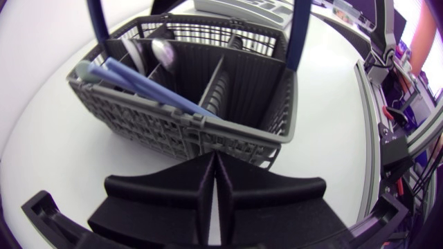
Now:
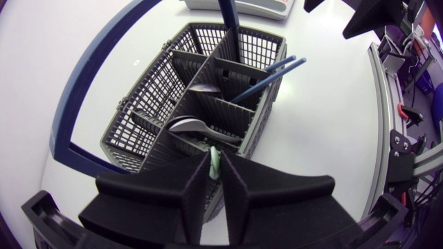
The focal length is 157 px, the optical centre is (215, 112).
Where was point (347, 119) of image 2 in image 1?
[335, 112]
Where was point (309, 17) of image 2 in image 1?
hidden
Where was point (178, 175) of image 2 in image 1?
on the gripper
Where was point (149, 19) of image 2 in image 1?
hidden
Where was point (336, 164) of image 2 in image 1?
[329, 148]
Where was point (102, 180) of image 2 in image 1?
on the gripper
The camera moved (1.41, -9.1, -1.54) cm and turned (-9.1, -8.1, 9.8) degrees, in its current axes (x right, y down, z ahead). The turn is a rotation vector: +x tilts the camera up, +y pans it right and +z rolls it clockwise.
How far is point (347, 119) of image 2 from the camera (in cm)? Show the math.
In image 1: (335, 112)
Lens distortion: too large to triangulate
Depth ≈ 21.4 cm
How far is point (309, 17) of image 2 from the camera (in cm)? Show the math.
In image 1: hidden, so can't triangulate
Depth ≈ 35.1 cm
